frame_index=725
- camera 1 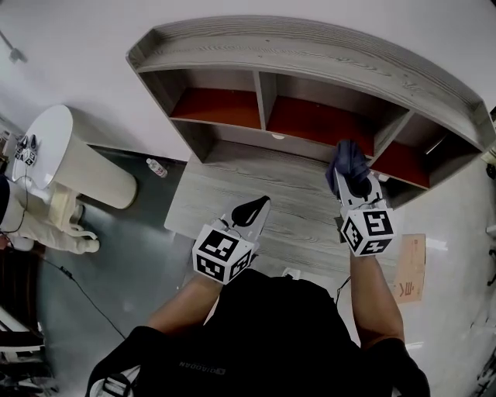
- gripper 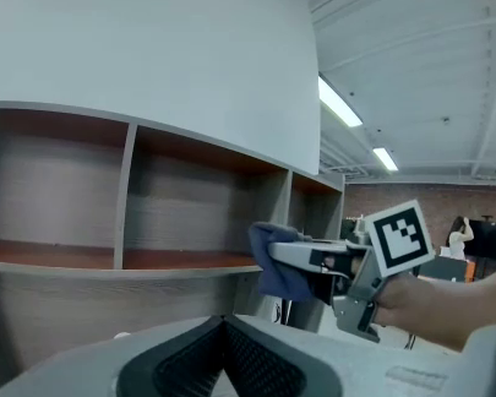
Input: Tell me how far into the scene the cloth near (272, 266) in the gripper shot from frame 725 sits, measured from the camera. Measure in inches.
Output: 9.7 inches
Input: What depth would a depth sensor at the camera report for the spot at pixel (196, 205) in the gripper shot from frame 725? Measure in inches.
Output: 16.6 inches
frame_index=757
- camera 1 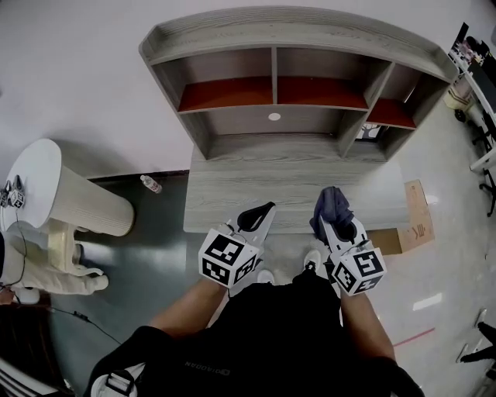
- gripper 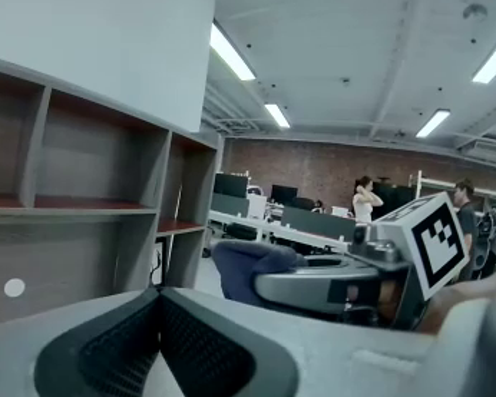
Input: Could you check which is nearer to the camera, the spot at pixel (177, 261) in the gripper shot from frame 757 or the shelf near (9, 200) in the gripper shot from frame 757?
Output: the shelf near (9, 200) in the gripper shot from frame 757
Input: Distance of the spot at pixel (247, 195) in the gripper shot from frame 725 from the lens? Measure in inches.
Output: 19.9 inches
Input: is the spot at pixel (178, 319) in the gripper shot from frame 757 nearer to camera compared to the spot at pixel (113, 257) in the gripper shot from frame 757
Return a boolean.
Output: true
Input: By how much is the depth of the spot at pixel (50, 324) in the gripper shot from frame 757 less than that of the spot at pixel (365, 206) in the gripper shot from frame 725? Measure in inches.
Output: 184.8 inches
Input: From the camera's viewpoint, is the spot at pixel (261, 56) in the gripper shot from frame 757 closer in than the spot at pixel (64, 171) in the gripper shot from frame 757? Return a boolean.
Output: false
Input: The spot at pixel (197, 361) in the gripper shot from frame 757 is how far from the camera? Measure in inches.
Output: 3.1 inches
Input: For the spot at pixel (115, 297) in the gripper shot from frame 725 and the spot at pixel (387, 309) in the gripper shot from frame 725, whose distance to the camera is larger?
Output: the spot at pixel (115, 297) in the gripper shot from frame 725
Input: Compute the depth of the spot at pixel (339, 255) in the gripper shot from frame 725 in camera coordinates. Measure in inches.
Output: 7.9 inches
